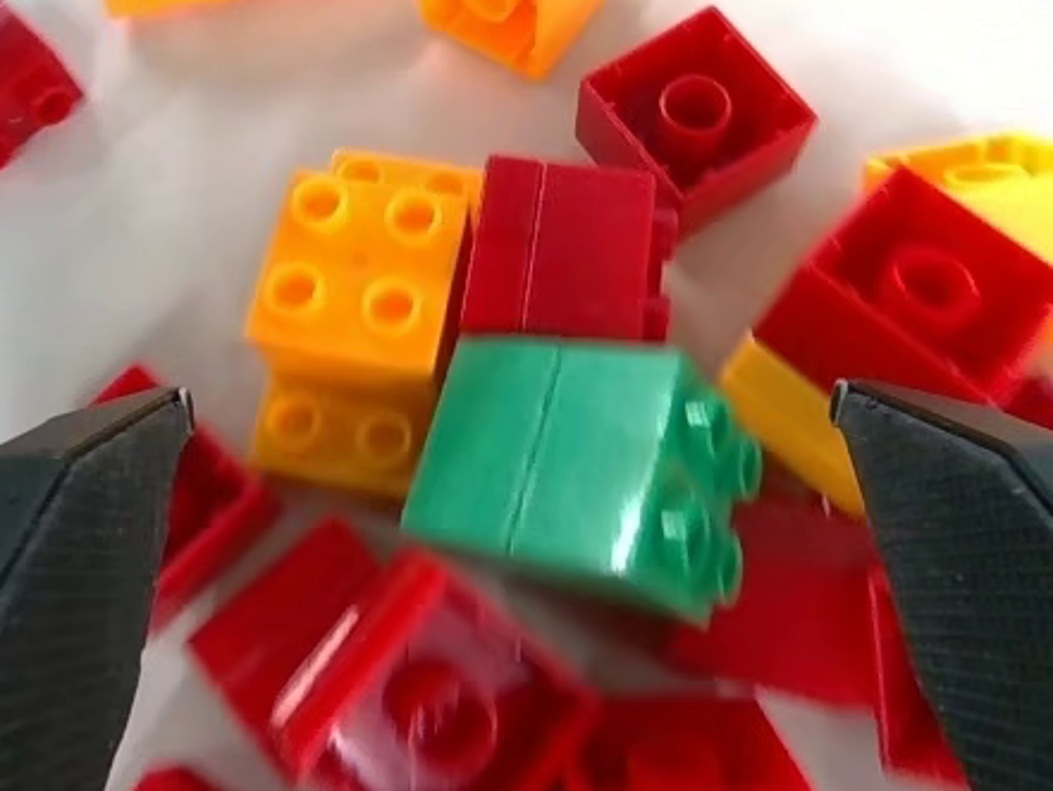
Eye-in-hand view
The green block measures 0.041 m across.
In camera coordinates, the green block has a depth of 0.116 m.
